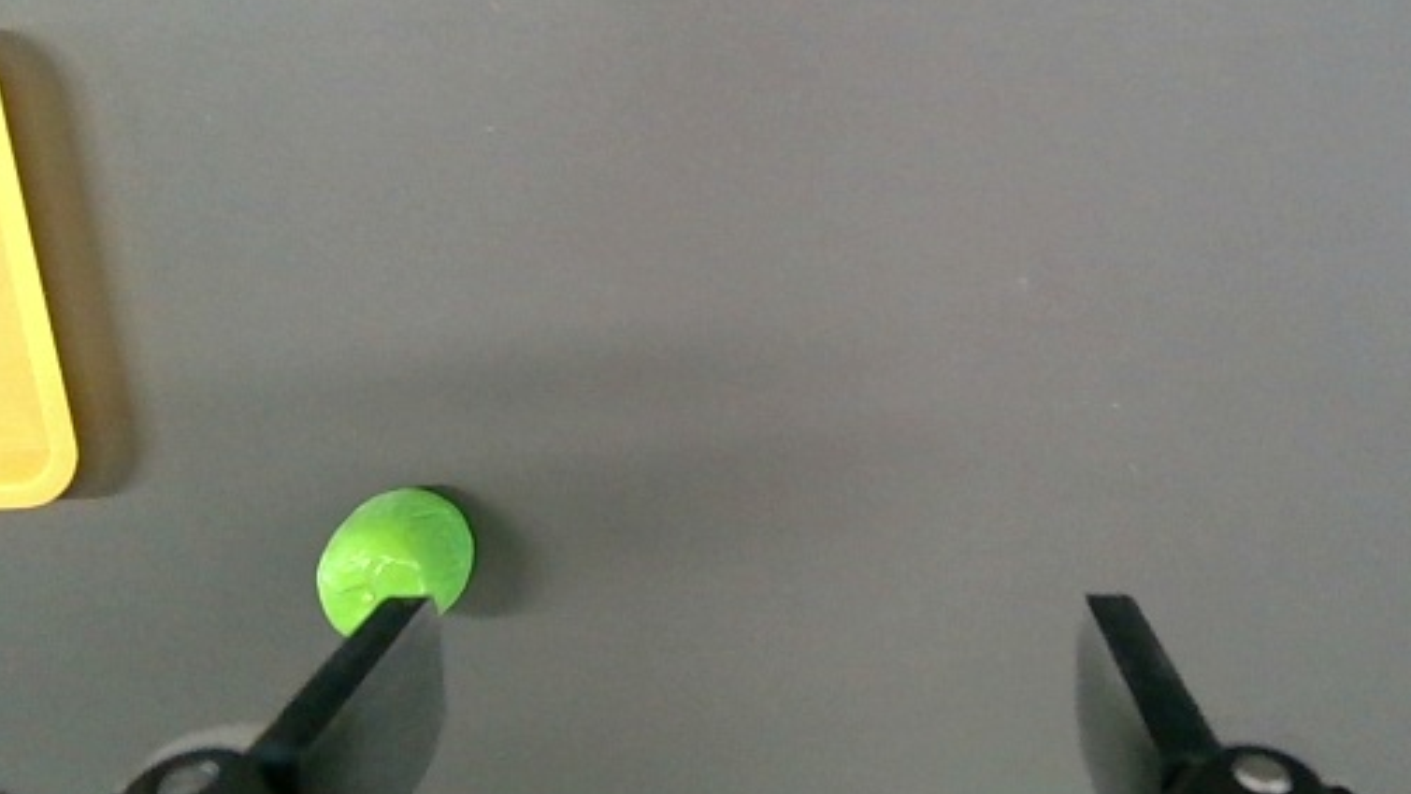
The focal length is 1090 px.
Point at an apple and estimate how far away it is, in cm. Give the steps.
Pixel: (399, 559)
Edge pixels: (319, 575), (471, 538)
Apparent span = √((471 - 319)² + (575 - 538)²) = 156 px
Physical span ≈ 7.9 cm
Depth = focal length · physical span / apparent span = 1090 · 7.9 / 156 = 55.2 cm
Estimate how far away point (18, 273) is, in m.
0.571
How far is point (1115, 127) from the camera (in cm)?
55.8
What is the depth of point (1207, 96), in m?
0.553
